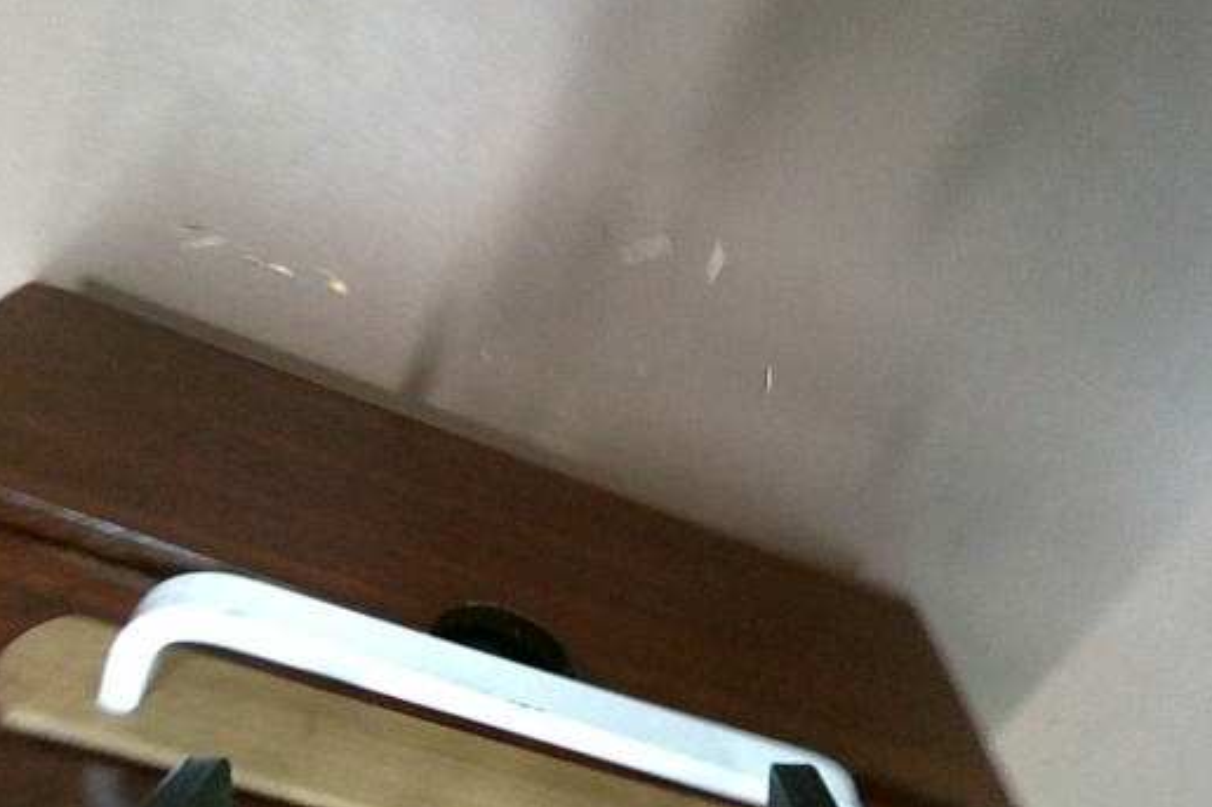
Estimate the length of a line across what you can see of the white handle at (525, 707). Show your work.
Real span ~ 15.3 cm
Edges: (122, 634), (839, 765)
Span in pixels = sqrt((839 - 122)**2 + (765 - 634)**2) = 729 px
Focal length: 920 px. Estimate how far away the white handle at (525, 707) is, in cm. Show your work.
Depth = focal length * real span / span in pixels = 920 * 15.3 / 729 = 19.3 cm
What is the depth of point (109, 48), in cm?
26.4
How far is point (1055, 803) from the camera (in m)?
0.42
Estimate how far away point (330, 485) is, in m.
0.26
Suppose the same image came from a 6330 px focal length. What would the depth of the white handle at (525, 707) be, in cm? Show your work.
Depth = focal length * real span / span in pixels = 6330 * 15.3 / 729 = 132.9 cm
